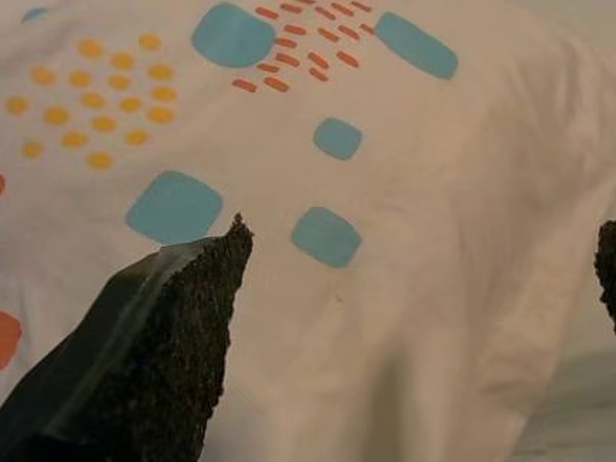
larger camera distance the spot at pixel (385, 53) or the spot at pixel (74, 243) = The spot at pixel (385, 53).
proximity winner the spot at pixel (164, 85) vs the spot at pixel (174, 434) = The spot at pixel (174, 434).
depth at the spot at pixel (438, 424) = 207 millimeters.
